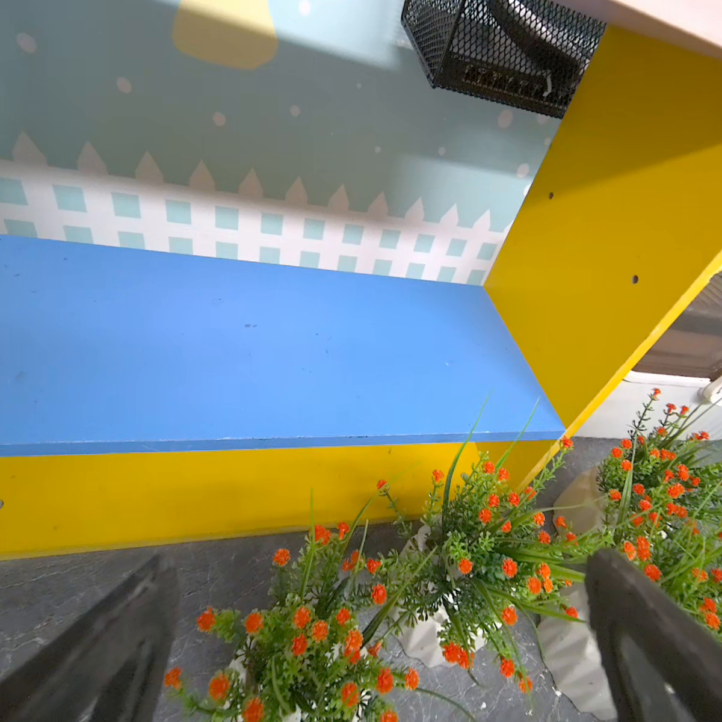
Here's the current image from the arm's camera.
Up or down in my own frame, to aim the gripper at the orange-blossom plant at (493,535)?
Down.
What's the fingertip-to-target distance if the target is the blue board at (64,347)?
294mm.
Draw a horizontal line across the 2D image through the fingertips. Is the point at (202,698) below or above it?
Below.
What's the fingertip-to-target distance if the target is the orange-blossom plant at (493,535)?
189mm.
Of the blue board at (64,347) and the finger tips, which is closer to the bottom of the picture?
The finger tips.
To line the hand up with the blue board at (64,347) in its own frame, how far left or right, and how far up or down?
221mm left / 37mm down.
